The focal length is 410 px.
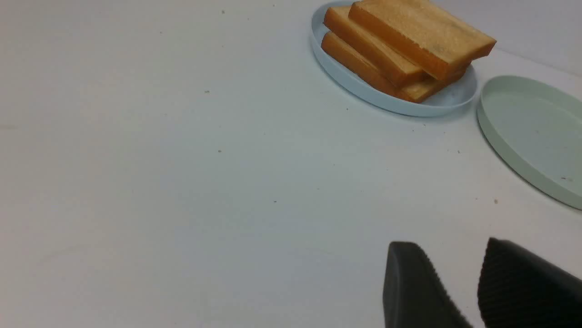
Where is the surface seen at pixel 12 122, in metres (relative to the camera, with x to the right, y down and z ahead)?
(-0.172, -0.028, 0.252)

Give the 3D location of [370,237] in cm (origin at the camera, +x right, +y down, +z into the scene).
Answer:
(5.1, 4.5, 27.3)

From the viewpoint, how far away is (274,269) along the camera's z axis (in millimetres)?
237

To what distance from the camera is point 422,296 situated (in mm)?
90

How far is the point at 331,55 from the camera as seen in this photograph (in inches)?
15.99

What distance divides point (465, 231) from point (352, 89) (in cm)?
15.7

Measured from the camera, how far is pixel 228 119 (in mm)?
311

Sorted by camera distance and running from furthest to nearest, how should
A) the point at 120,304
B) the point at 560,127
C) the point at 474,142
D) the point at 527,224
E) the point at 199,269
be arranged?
the point at 560,127, the point at 474,142, the point at 527,224, the point at 199,269, the point at 120,304

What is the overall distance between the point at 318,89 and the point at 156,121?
0.150m

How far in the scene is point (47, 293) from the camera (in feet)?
0.637

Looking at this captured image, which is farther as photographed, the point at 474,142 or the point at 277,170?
the point at 474,142

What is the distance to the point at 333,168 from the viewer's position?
0.308m

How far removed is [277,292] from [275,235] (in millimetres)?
37

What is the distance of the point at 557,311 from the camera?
0.287 ft

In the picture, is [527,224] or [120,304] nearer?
[120,304]

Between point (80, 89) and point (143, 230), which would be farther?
point (80, 89)

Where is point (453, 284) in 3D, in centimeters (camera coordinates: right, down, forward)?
(10.4, 7.4, 26.8)

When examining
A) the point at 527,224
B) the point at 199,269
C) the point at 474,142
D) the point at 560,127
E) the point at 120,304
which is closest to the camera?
the point at 120,304

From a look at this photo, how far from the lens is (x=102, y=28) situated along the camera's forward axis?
1.114 feet

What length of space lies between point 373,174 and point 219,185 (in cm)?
12.0

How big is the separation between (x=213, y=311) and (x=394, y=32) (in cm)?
28.5

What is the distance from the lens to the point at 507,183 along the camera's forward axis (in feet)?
1.171

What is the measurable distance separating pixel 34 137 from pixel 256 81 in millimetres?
171
